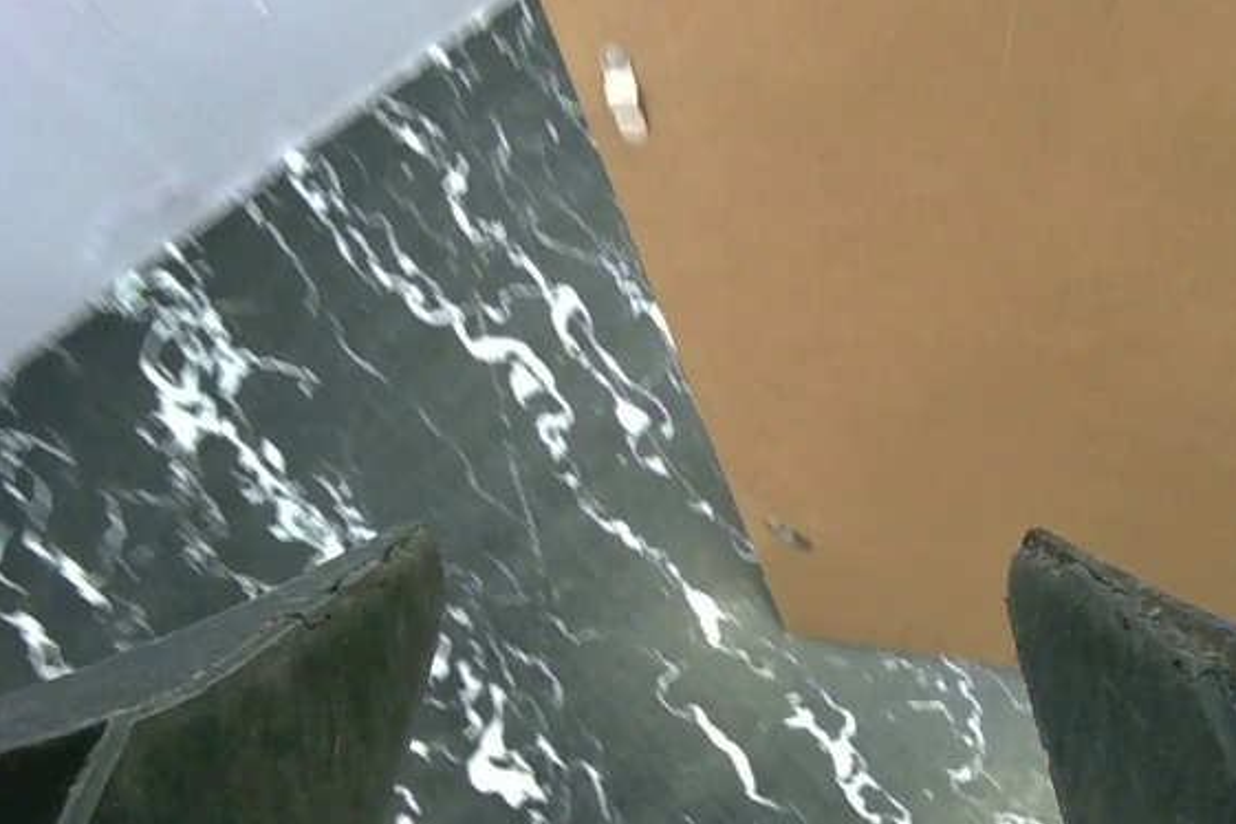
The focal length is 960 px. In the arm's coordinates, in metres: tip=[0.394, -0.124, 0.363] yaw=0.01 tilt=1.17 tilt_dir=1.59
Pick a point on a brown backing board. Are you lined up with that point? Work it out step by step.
Brown backing board: at (1153, 197)
Where the gripper would land, going straight down: (736, 660)
Error right in the image ≈ 0.094 m
Error up in the image ≈ 0.083 m
Image right, in the arm's axes = (cos(yaw), sin(yaw)) = (cos(0.01), sin(0.01)) = (1.000, 0.010)
Image up, in the arm's axes = (-sin(yaw), cos(yaw)) = (-0.010, 1.000)
Move = error right × image right + error up × image up = 0.094 × (1.000, 0.010) + 0.083 × (-0.010, 1.000) = (0.093, 0.084) m
Target = tip + move = (0.394, -0.124) + (0.093, 0.084) = (0.487, -0.040) m
Length of the move = √(0.093² + 0.084²) = 0.125 m
Lined up (within 0.02 m)? 0.125 ≥ 0.02, so no
